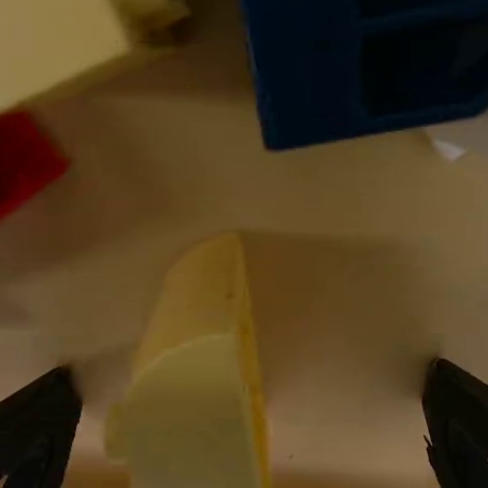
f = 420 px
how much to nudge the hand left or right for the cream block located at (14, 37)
2.2 cm to the left
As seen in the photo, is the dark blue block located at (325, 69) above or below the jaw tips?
Above
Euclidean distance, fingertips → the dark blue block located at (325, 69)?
7.7 cm
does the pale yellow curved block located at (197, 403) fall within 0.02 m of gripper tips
Nope
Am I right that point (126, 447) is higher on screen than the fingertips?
Nope
